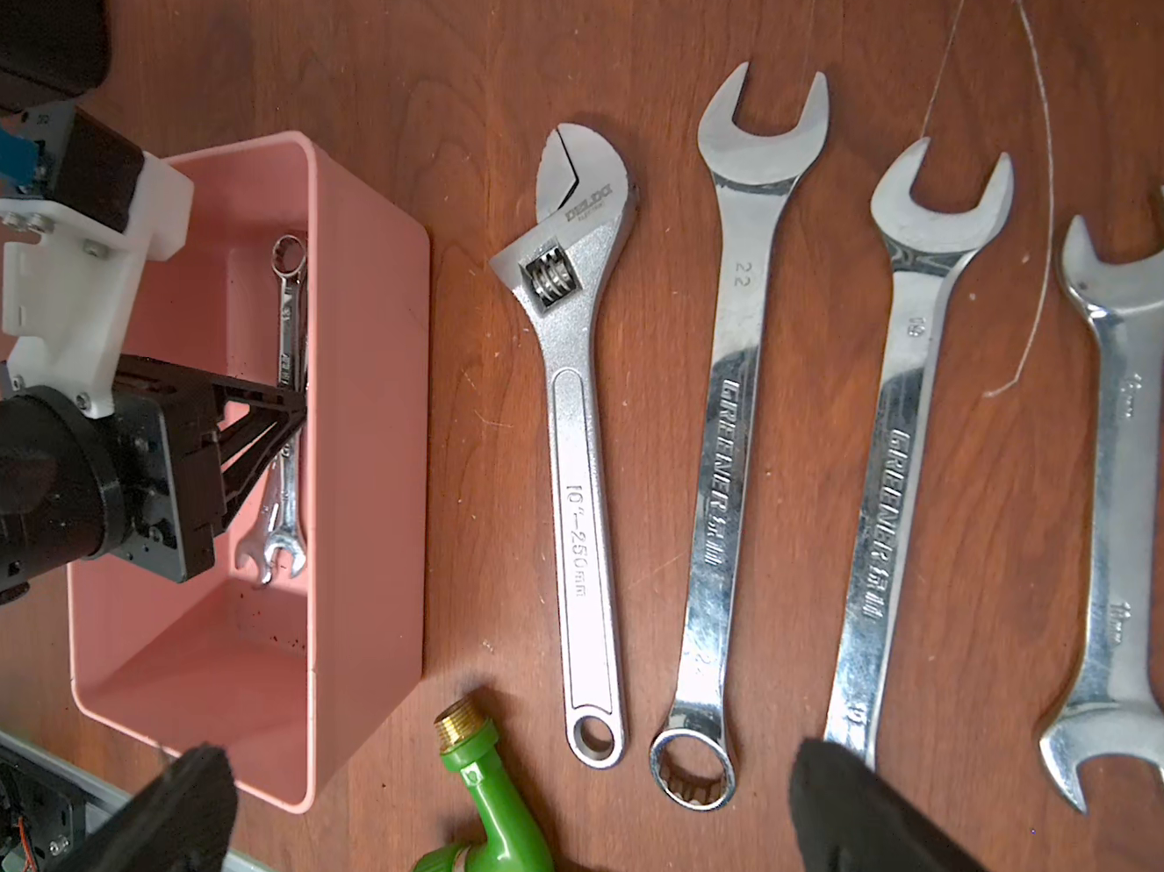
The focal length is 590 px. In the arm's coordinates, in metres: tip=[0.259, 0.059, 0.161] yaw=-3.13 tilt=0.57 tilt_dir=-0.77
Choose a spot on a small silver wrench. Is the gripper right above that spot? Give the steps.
Small silver wrench: pixel (277, 515)
Going straight down, the gripper lands at: (683, 567)
Offset right in the image ≈ -0.219 m
Offset up in the image ≈ 0.000 m
Image right, in the arm's axes = (cos(yaw), sin(yaw)) = (cos(-3.13), sin(-3.13)) = (-1.000, -0.012)
Image up, in the arm's axes = (-sin(yaw), cos(yaw)) = (0.012, -1.000)
Move = offset right × image right + offset up × image up = -0.219 × (-1.000, -0.012) + 0.000 × (0.012, -1.000) = (0.219, 0.003) m
Goal = tip + move = (0.259, 0.059) + (0.219, 0.003) = (0.478, 0.062) m
Distance to move = √(0.219² + 0.003²) = 0.219 m
Lined up (within 0.02 m)? 0.219 ≥ 0.02, so no
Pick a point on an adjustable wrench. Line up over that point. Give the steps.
Adjustable wrench: pixel (553, 267)
Going straight down, the gripper lands at: (683, 567)
Offset right in the image ≈ -0.054 m
Offset up in the image ≈ 0.109 m
Image right, in the arm's axes = (cos(yaw), sin(yaw)) = (cos(-3.13), sin(-3.13)) = (-1.000, -0.012)
Image up, in the arm's axes = (-sin(yaw), cos(yaw)) = (0.012, -1.000)
Move = offset right × image right + offset up × image up = -0.054 × (-1.000, -0.012) + 0.109 × (0.012, -1.000) = (0.055, -0.108) m
Goal = tip + move = (0.259, 0.059) + (0.055, -0.108) = (0.314, -0.049) m
Distance to move = √(0.055² + (-0.108)²) = 0.121 m
Lined up to begin with (within 0.02 m)? 0.121 ≥ 0.02, so no
